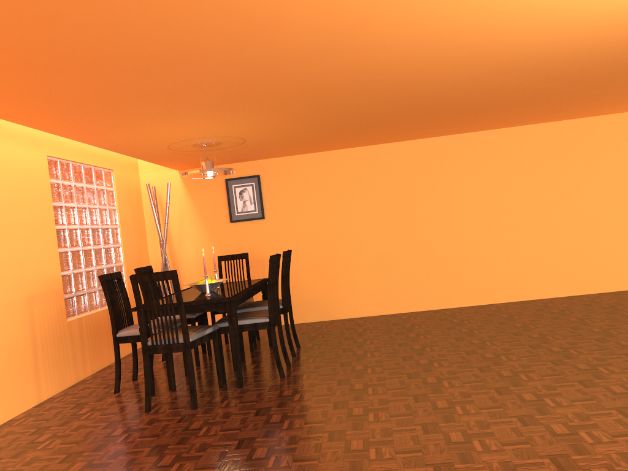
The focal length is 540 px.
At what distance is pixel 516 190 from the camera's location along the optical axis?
211 inches

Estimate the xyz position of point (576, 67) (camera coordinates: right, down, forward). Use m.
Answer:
(1.56, -1.00, 3.23)

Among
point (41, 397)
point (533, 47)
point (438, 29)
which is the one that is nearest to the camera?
point (438, 29)

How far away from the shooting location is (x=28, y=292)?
364cm

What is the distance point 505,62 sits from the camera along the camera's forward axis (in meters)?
2.95

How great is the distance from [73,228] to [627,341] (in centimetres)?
405

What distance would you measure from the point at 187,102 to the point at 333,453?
1.96 meters

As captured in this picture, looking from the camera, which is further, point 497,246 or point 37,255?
point 497,246

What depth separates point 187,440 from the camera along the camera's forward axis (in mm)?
2616

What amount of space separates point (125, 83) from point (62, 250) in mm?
2076

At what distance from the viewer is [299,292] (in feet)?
18.3

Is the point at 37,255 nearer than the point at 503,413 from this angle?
No

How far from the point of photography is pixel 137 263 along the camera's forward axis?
17.7ft

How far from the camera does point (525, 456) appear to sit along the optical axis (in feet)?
6.67

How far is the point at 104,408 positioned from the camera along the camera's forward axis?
3314 millimetres

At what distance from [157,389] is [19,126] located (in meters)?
2.04

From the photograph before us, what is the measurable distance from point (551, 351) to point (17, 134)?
3.81 m

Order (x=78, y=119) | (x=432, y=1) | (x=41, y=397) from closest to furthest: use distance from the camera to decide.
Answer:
(x=432, y=1) → (x=78, y=119) → (x=41, y=397)

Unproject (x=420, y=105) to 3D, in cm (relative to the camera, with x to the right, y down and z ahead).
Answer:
(74, -91, 380)

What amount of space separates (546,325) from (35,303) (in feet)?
12.1

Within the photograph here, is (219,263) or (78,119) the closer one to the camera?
(78,119)

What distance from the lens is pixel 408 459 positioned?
2121 millimetres

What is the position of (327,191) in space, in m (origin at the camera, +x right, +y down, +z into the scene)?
(0.13, -0.45, 5.53)
